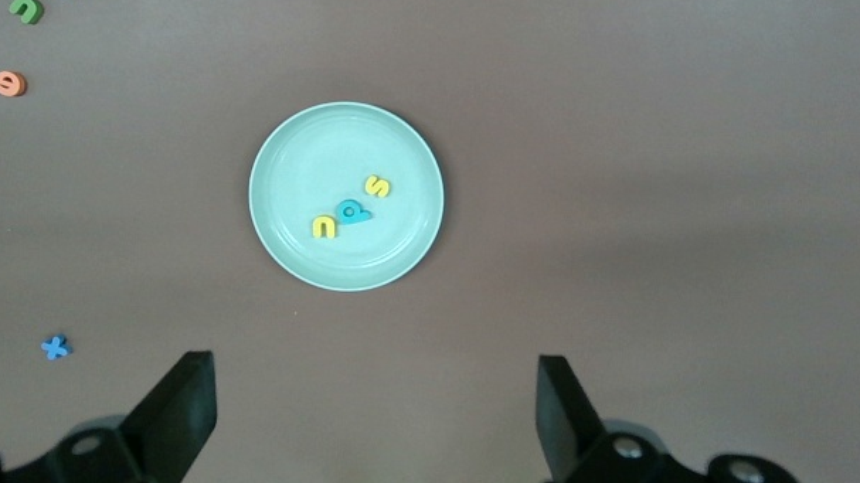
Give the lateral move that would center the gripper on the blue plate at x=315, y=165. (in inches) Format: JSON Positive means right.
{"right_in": -3.6}
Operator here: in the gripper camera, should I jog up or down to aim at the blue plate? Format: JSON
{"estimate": "up"}
